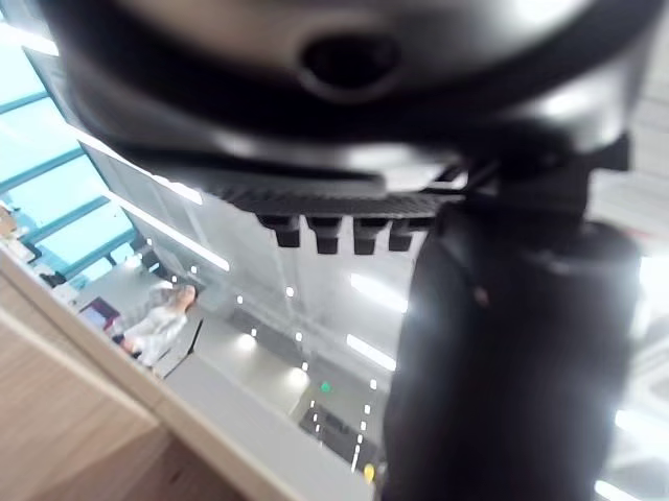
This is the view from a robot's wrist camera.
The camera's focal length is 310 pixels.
Operator: What's the distance from my viewpoint to the spot at pixel x=347, y=200, in meters?
Robot: 0.073 m.
Operator: Guess how far the spot at pixel x=200, y=445 is from the lens. Answer in meters.
Robot: 0.256 m.
Operator: How much is the distance from the spot at pixel x=505, y=232 to the spot at pixel x=460, y=216, in meters?
Robot: 0.008 m.
Operator: Give the depth of the spot at pixel x=398, y=394 relative to the camera. Answer in meters.
Robot: 0.062 m.
